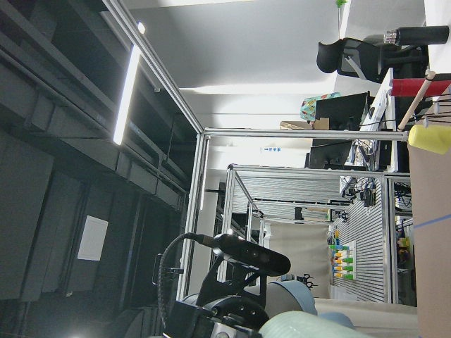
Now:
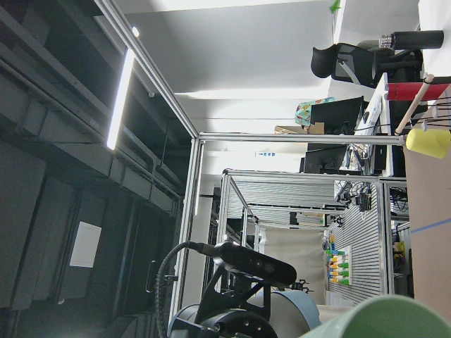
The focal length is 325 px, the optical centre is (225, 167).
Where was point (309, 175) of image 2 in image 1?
[314, 171]
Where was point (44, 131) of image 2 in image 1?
[51, 126]
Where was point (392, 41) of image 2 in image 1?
[397, 36]
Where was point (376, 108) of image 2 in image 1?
[382, 103]
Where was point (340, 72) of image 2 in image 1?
[345, 67]
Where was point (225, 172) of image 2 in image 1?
[230, 167]
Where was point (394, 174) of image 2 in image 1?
[399, 170]
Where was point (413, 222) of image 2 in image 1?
[416, 218]
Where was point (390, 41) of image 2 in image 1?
[394, 37]
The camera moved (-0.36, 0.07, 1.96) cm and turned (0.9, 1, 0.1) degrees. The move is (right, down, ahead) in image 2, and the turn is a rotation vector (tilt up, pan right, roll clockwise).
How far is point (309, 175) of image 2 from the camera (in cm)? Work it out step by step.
Match in image 1: (314, 171)
Lens distortion: small
With the camera's turn undone = (314, 171) rotated by (-0.9, -1, -0.1) degrees = (308, 176)
Shift in x = 308 - 309 = -1 px, too small to triangulate
Depth by eye ~ 215.0 cm
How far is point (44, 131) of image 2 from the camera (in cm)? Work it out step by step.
Match in image 1: (51, 126)
Lens distortion: small
With the camera's turn undone = (51, 126) rotated by (-0.9, -1, -0.1) degrees = (44, 131)
Shift in x = 44 - 44 = 0 px, too small to triangulate
Depth by eye ~ 289.6 cm
